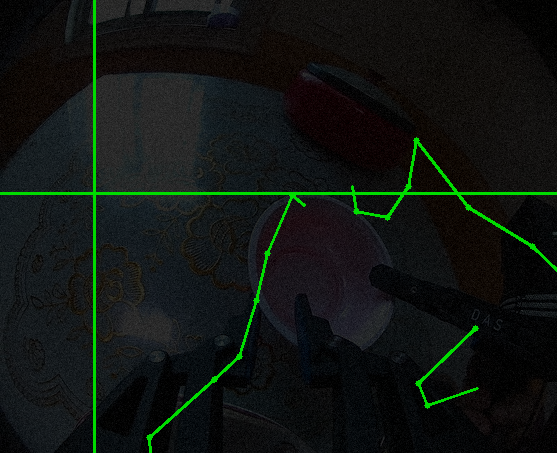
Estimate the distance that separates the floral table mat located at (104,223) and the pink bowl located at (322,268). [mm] Around 227mm.
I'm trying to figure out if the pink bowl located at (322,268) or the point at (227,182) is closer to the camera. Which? That would be the pink bowl located at (322,268).
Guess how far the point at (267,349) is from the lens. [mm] I'd say 176mm.
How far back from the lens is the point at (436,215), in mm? I'd say 1005mm.
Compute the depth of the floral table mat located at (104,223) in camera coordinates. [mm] Depth: 174mm.
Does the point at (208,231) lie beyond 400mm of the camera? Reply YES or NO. NO
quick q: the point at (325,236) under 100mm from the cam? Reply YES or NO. NO
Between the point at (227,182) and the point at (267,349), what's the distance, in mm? They're about 203mm apart.
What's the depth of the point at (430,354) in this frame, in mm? 232mm from the camera.
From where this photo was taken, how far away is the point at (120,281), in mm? That's 156mm.
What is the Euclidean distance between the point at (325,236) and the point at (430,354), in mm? It's about 269mm.
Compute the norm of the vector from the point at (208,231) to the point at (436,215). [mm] roughly 1290mm
